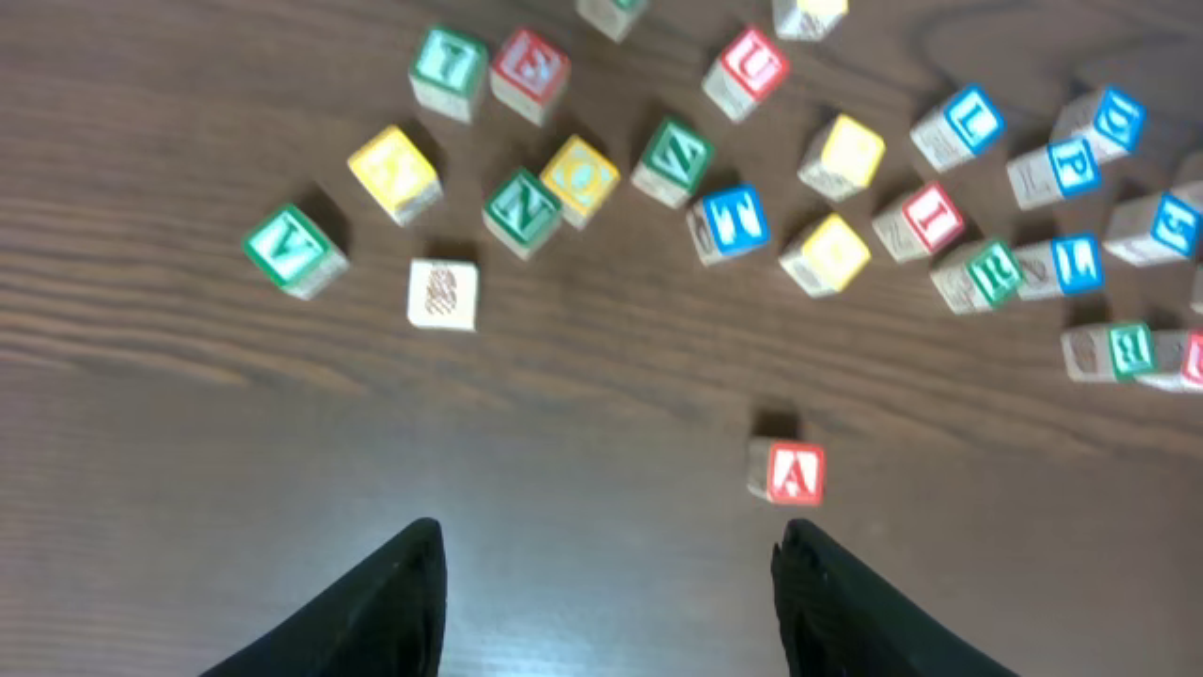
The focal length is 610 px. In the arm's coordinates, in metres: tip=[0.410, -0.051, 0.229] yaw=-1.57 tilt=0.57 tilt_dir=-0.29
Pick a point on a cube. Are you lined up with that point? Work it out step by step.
Cube: at (290, 247)
Going straight down, the gripper lands at: (522, 439)
Error right in the picture ≈ -0.112 m
Error up in the picture ≈ 0.091 m
Picture right, in the arm's axes = (cos(yaw), sin(yaw)) = (cos(-1.57), sin(-1.57)) = (0.001, -1.000)
Picture up, in the arm's axes = (-sin(yaw), cos(yaw)) = (1.000, 0.001)
Move = error right × picture right + error up × picture up = -0.112 × (0.001, -1.000) + 0.091 × (1.000, 0.001) = (0.091, 0.112) m
New position = tip + move = (0.410, -0.051) + (0.091, 0.112) = (0.501, 0.061) m
Length of the move = √(0.091² + 0.112²) = 0.144 m
Lined up (within 0.02 m)? 0.144 ≥ 0.02, so no
